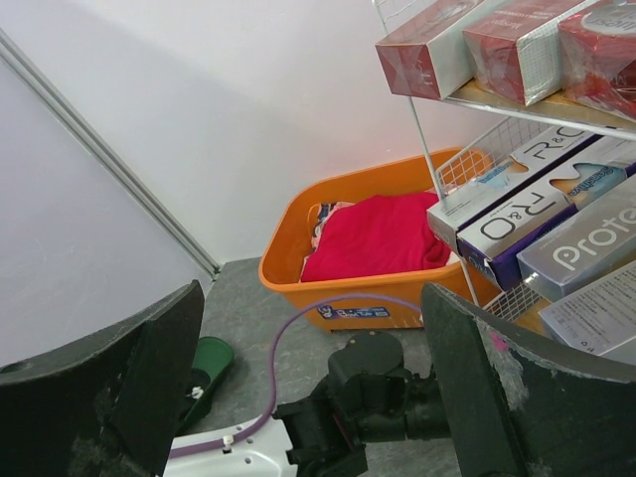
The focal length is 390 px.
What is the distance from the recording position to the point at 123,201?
92.6 cm

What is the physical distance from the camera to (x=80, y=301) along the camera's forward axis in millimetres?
809

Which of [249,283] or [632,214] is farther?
[249,283]

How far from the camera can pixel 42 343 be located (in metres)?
0.736

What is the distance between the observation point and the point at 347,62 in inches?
23.95

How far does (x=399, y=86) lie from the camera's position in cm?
27.4

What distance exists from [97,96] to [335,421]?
78.5cm

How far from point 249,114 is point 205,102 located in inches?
3.58

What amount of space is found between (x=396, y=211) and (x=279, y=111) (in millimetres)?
277

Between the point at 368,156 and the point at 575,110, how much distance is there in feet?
1.757

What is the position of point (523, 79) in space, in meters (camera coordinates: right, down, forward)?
(0.107, -0.082, 0.198)

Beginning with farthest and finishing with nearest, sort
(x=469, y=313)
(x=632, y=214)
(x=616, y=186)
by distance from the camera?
(x=616, y=186) → (x=632, y=214) → (x=469, y=313)

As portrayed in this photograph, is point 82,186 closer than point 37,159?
No

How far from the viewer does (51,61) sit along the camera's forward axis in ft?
2.494

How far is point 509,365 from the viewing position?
0.082 m

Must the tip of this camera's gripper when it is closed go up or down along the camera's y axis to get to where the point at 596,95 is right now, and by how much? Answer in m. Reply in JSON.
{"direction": "up", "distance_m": 0.087}

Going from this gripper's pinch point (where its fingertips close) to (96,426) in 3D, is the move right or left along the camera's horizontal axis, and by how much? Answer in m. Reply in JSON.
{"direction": "left", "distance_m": 0.042}

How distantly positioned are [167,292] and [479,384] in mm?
993

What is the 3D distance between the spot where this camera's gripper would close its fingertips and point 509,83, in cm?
16.2

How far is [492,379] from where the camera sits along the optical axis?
0.295 feet

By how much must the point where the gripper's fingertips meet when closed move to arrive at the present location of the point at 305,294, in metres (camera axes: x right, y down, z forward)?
(-0.015, 0.065, 0.457)

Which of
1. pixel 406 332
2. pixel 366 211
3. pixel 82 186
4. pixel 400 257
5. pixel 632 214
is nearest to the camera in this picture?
pixel 632 214

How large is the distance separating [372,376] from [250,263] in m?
0.707

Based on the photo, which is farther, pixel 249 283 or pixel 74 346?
pixel 249 283

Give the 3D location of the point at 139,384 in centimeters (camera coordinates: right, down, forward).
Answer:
(-4.4, 3.6, 9.6)

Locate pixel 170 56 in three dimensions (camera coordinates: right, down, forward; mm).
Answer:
(-259, -325, 684)

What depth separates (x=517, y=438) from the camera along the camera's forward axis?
0.080 metres
